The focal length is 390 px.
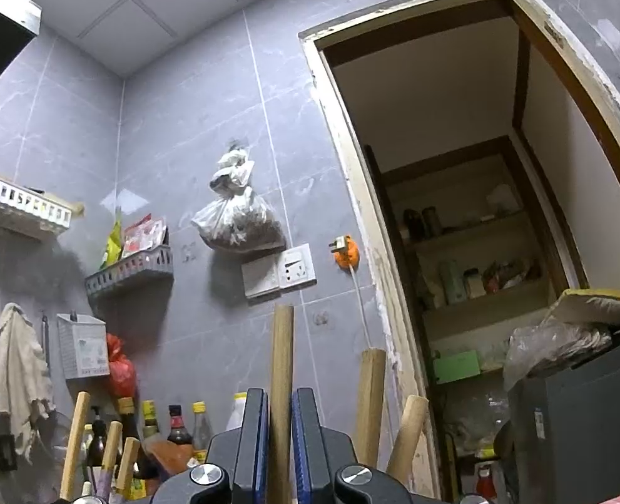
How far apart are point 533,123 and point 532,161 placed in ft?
0.824

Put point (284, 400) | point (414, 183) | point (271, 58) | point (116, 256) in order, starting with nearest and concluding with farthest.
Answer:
1. point (284, 400)
2. point (116, 256)
3. point (271, 58)
4. point (414, 183)

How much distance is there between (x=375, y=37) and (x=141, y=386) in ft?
4.094

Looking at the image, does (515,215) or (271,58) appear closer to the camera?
(271,58)

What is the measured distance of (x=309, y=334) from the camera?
2.622 ft

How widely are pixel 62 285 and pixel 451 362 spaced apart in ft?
5.450

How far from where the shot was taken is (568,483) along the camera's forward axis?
75.5 cm

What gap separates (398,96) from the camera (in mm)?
1797

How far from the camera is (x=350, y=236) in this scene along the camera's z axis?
2.739ft

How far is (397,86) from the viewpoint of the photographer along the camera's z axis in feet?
5.649

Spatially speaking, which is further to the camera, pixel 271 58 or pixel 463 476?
pixel 463 476

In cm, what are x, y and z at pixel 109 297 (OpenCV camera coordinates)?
(-57.5, 11.9, 99.8)

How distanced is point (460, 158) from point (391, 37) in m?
1.190

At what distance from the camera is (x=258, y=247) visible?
0.862 meters

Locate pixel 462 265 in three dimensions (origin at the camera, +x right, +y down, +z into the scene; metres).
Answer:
(0.834, 0.054, 1.987)

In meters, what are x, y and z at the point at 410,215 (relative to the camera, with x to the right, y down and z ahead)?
(0.577, -0.219, 2.155)

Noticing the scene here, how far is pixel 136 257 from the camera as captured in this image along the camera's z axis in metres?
0.895

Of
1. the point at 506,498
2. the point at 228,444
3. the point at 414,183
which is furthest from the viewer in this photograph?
the point at 414,183

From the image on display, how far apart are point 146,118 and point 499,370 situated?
75.39 inches

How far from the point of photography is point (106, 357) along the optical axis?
853mm

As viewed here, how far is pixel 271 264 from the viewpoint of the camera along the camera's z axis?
869 millimetres

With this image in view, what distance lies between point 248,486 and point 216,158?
1.051 m

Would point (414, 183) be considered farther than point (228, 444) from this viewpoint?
Yes
